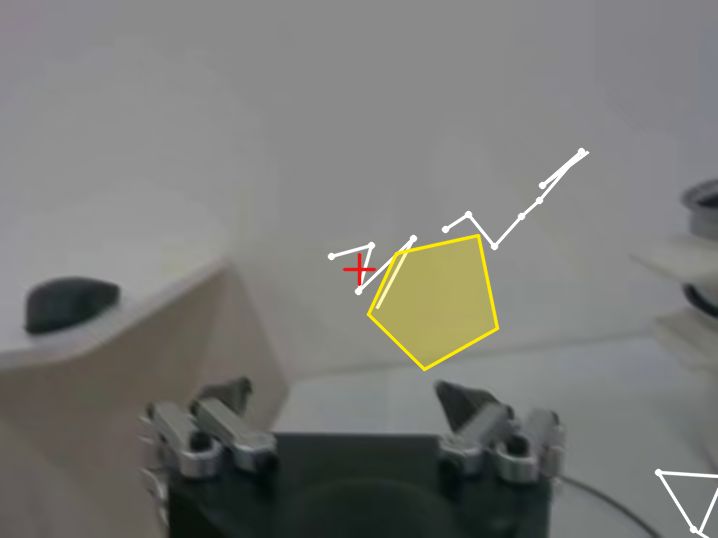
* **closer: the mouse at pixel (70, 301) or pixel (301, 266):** the mouse at pixel (70, 301)
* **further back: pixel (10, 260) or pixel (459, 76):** pixel (10, 260)
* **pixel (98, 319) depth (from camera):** 42.9cm
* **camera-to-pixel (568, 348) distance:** 65.0cm
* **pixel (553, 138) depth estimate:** 60.8cm
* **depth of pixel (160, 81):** 63.4cm
